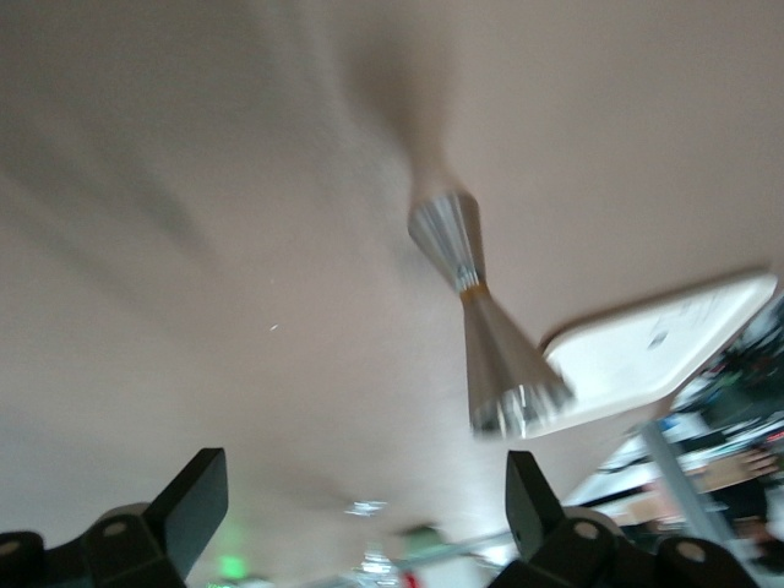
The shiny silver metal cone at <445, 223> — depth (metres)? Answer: 0.253 metres
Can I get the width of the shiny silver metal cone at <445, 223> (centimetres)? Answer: 3.2 centimetres
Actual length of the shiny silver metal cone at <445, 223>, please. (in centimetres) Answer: 4.9 centimetres
